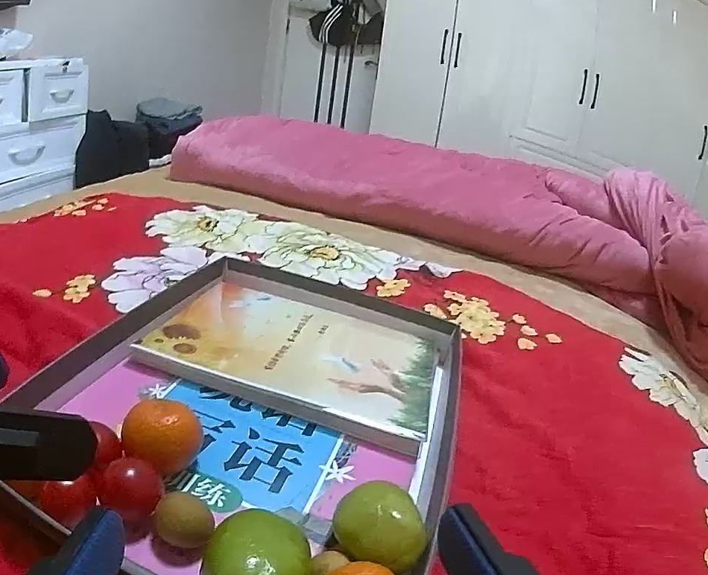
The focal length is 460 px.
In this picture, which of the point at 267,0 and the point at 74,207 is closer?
the point at 74,207

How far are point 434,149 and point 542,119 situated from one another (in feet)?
4.997

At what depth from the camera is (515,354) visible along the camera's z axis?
1.285 feet

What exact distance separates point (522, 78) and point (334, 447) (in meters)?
2.624

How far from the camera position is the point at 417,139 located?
2.608 m

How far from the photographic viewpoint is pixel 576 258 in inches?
27.44

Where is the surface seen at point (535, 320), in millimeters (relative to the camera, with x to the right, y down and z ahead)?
(193, 28, 459)

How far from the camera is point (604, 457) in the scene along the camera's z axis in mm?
280

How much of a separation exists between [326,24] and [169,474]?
3.487 m

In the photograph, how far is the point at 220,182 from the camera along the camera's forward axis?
81.5 centimetres

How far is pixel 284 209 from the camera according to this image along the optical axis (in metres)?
0.751

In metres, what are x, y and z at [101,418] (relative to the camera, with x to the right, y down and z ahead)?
(-0.146, 0.072, 0.228)

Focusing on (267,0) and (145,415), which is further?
(267,0)

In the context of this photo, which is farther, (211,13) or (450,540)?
(211,13)

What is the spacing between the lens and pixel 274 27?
3.129 metres

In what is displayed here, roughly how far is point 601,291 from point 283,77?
3184mm

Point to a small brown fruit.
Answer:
(329, 564)

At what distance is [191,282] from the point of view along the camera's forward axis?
0.368 metres
